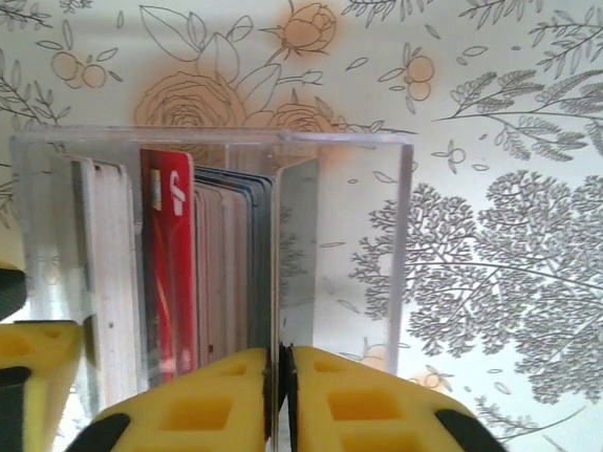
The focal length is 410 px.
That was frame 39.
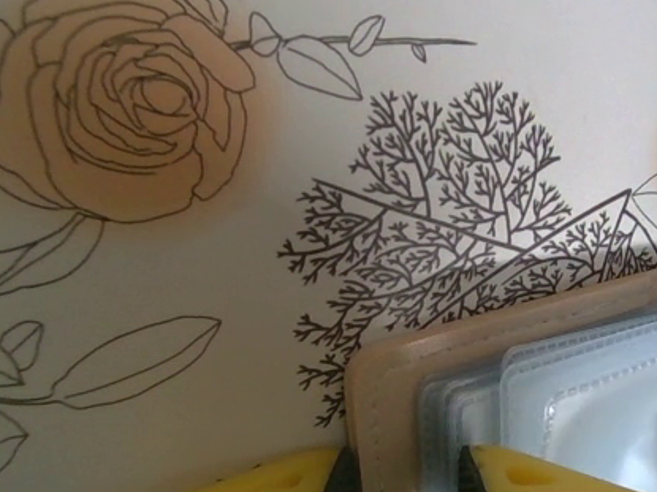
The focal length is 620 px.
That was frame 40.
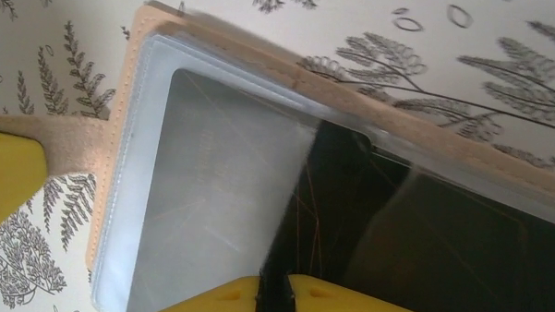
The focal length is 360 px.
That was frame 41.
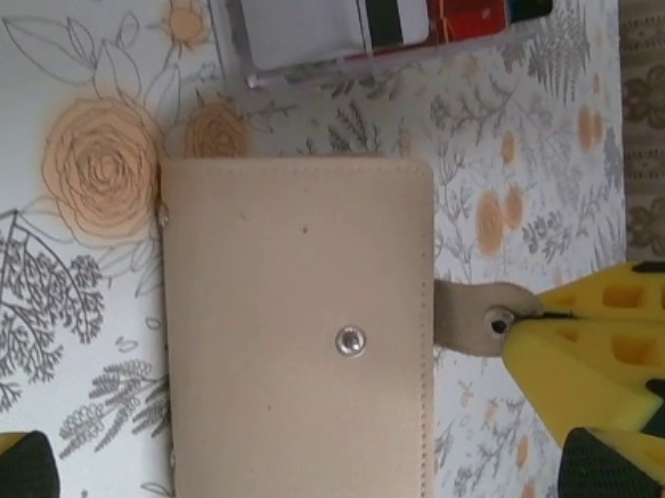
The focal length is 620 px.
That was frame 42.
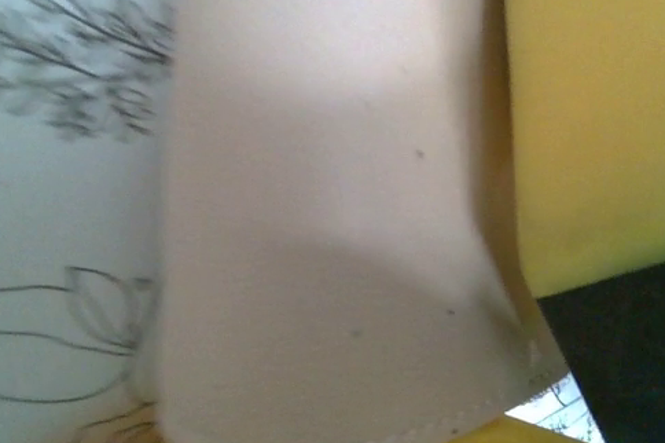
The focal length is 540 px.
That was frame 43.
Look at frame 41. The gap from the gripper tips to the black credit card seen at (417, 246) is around 3.9 centimetres.
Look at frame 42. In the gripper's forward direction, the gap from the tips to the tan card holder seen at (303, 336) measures 7.6 centimetres.
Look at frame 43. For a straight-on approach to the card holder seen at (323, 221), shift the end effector 0.6 centimetres to the left and 4.1 centimetres up.
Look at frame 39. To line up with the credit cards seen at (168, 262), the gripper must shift left.
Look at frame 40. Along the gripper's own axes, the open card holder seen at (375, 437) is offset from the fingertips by 0.4 centimetres to the left, 0.7 centimetres up and 0.0 centimetres forward.
